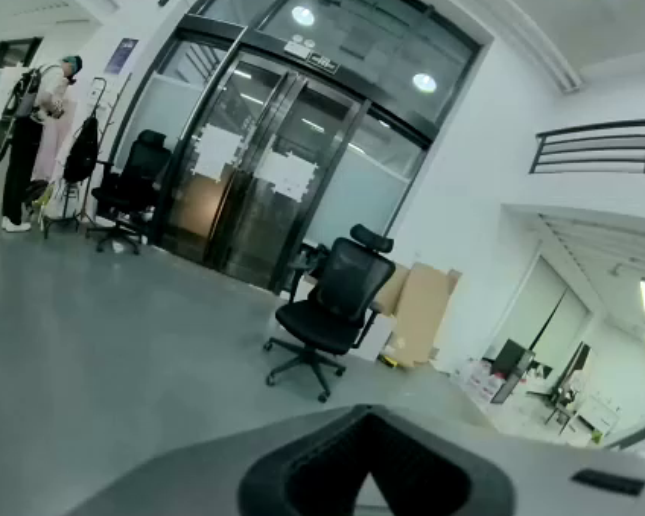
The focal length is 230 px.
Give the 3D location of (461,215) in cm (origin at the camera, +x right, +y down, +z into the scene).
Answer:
(169.1, -58.2, 251.7)

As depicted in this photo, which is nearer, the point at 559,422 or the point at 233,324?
the point at 233,324

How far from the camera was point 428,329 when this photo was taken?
2530mm

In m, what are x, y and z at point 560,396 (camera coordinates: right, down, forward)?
(4.914, 2.824, 2.629)

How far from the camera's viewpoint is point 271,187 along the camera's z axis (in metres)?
2.577

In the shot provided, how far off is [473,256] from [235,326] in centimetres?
287.9

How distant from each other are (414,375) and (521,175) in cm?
308.3

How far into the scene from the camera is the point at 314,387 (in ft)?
4.923

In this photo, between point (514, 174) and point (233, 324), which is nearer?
point (233, 324)

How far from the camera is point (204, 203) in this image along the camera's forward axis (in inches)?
98.84

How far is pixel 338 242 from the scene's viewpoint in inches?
71.02

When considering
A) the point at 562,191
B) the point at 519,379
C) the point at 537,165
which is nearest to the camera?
the point at 562,191

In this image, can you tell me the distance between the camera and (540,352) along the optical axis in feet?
9.865

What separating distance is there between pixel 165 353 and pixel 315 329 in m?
0.955

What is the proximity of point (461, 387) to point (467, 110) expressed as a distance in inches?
144.37

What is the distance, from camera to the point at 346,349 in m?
1.307

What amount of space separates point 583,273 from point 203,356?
5.975 meters

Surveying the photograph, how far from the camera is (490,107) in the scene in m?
2.263

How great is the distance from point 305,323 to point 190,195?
2.041 metres

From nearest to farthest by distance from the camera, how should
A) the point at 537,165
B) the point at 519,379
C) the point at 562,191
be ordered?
the point at 562,191 < the point at 537,165 < the point at 519,379

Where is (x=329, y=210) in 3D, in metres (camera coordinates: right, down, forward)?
(0.072, -0.552, 2.707)

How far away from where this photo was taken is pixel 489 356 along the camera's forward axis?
293.3 cm
